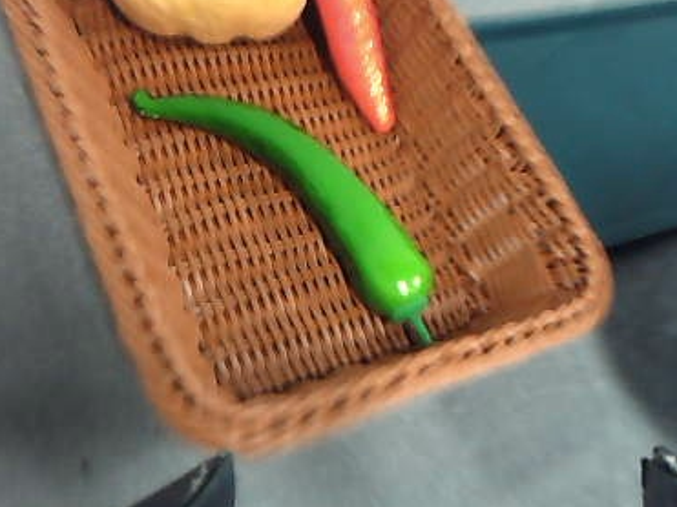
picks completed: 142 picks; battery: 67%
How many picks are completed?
142 picks

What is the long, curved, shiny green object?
a green chili pepper

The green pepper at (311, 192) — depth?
Around 14 inches.

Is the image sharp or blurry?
somewhat blurry

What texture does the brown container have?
woven

